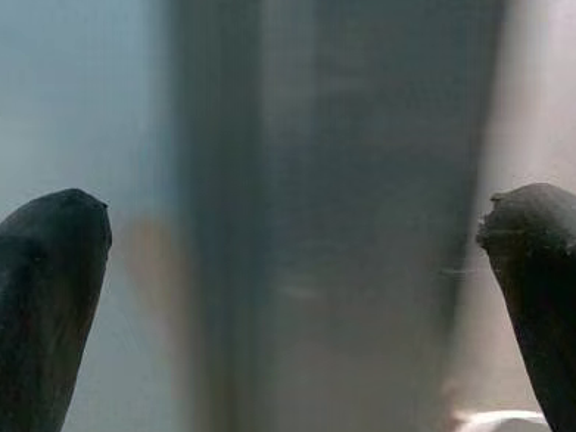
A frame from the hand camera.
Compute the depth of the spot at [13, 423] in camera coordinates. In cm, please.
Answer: Approximately 6.3 centimetres.
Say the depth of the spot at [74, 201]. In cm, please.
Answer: Maybe 9.3 centimetres.
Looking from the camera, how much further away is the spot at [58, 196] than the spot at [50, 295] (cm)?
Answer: 2.4 centimetres farther.
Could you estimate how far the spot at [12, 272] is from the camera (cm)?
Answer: About 6.7 centimetres from the camera.
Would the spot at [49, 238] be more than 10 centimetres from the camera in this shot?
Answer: No
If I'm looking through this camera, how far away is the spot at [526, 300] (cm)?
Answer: Roughly 8.8 centimetres from the viewpoint.
